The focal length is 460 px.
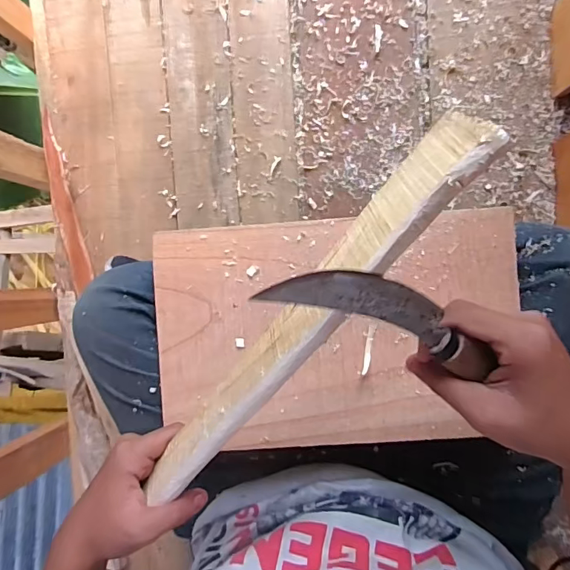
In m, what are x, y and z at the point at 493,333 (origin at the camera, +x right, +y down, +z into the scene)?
(0.115, 0.027, 0.253)

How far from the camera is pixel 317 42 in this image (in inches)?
24.42

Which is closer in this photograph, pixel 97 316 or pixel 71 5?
pixel 97 316

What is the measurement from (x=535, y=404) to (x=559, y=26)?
53.2 cm

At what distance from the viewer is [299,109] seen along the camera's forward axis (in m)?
0.625

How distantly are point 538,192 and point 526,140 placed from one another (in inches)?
2.72

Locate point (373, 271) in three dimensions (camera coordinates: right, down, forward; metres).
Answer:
(0.043, -0.006, 0.225)

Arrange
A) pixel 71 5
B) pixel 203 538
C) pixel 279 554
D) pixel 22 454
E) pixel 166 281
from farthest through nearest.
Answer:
pixel 71 5 > pixel 22 454 > pixel 203 538 > pixel 166 281 > pixel 279 554

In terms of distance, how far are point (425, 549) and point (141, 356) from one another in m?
0.304

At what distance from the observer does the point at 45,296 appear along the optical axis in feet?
2.109

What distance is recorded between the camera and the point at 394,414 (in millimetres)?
407

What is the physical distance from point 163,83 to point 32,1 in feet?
0.730

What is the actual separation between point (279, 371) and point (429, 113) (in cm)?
48.1

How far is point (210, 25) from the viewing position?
63.1cm

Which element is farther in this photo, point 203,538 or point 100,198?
point 100,198

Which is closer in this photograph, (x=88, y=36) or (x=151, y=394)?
(x=151, y=394)

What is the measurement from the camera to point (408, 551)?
1.235ft

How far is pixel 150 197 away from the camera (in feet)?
2.153

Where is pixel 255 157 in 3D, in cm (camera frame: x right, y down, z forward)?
(-4.2, -17.9, 63.8)

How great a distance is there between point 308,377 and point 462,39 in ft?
1.599

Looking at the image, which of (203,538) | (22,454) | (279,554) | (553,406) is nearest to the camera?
(553,406)

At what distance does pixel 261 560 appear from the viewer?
35.8 centimetres

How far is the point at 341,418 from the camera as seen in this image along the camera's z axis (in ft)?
1.344
